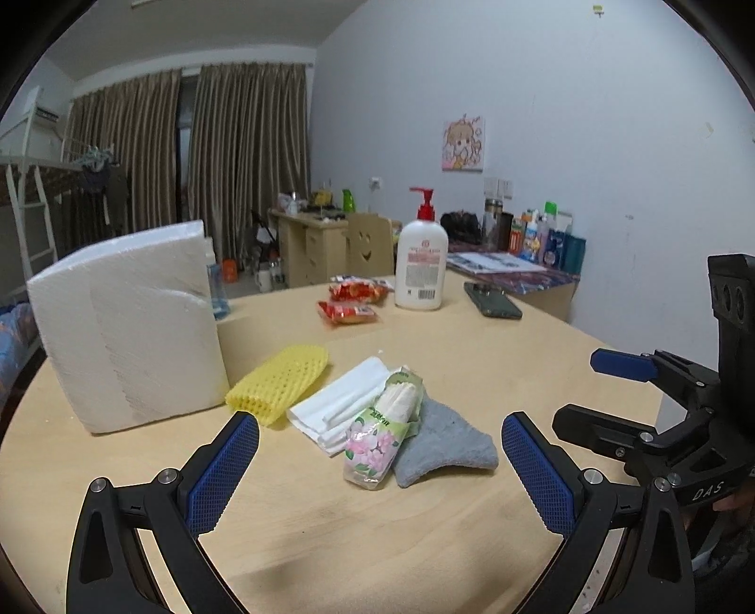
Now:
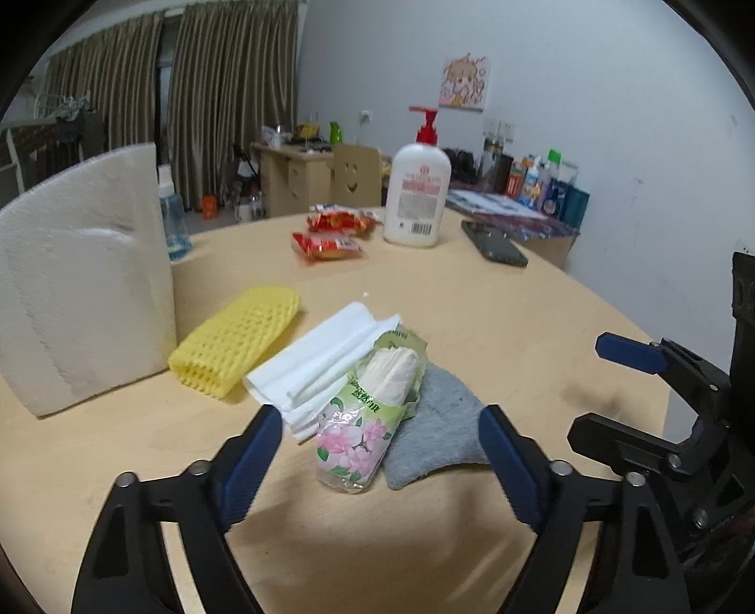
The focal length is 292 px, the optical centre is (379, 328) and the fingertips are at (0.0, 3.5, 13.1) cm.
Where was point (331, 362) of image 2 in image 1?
[354, 398]
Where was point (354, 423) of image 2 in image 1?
[372, 433]
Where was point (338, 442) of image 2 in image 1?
[360, 446]
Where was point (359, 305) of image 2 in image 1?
[375, 359]
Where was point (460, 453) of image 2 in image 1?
[451, 457]
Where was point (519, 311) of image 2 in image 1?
[511, 357]
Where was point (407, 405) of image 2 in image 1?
[410, 424]
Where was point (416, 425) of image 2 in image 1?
[418, 441]
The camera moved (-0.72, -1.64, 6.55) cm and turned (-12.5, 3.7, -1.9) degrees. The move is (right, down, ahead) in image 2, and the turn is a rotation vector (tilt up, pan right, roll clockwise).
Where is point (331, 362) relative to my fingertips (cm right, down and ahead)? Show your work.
In image 1: (354, 398)
Lens distortion: too large to triangulate
Estimated depth ≈ 18.5 cm
Right of the camera = (x - centre x) · depth / focal length = (331 - 379) · 18.5 / 292 = -3.0 cm
Down from the camera = (y - centre y) · depth / focal length = (362 - 328) · 18.5 / 292 = 2.2 cm
From the fingertips = (right, down, depth) - fingertips = (-3.0, 2.2, 18.5) - (0.0, 3.5, 13.1) = (-3.0, -1.3, 5.4) cm
Between the fingers? no
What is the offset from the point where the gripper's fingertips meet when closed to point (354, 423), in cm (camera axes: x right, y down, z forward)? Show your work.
In image 1: (372, 433)
Lens distortion: small
With the camera's turn undone = (372, 433) rotated by (12.5, -3.7, 1.9) degrees = (352, 365)
Disparity in y = 365 - 423 = -58 px
Pixels from centre = 365 - 328 = 37 px
Depth = (focal length · move down - pixels from centre · move ahead) / disparity = (292 · (-1.64) - 37 · 6.55) / (-58) = (-478.88 - 242.35) / (-58) = -721.23 / (-58) = 12.4 cm
Right of the camera ≈ -1.1 cm
Down from the camera ≈ 4.2 cm
From the fingertips = (right, down, depth) - fingertips = (-1.1, 4.2, 12.4) - (0.0, 3.5, 13.1) = (-1.1, 0.7, -0.7) cm
Between the fingers? yes
